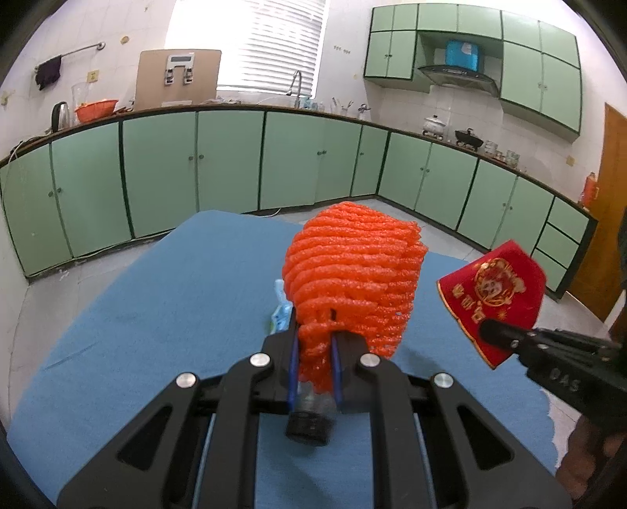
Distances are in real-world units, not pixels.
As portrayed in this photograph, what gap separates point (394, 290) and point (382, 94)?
321.9 centimetres

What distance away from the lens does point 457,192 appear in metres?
1.755

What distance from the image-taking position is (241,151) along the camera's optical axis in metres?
1.317

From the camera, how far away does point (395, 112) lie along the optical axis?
2.432 meters

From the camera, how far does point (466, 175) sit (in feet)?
5.383

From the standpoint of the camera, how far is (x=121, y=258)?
3.430ft

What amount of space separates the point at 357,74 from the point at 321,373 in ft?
9.565

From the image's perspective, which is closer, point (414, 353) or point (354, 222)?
point (354, 222)

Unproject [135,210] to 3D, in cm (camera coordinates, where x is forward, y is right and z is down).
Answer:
(104.7, -100.9, -26.4)

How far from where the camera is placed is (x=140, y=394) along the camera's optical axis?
137 mm

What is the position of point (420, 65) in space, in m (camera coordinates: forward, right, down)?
(1.697, 1.065, -1.954)

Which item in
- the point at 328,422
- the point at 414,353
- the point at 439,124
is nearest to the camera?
the point at 328,422

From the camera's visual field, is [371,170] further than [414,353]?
Yes

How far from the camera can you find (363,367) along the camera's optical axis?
0.231 ft

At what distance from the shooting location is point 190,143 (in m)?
1.085

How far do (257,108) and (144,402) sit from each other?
59.23 inches

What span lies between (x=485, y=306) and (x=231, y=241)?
346 millimetres

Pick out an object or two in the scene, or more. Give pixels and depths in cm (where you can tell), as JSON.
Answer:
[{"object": "blue cloth", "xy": [176, 298], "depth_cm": 24.4}, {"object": "red paper cup", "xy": [494, 298], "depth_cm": 15.0}, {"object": "orange foam fruit net", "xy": [353, 274]}]
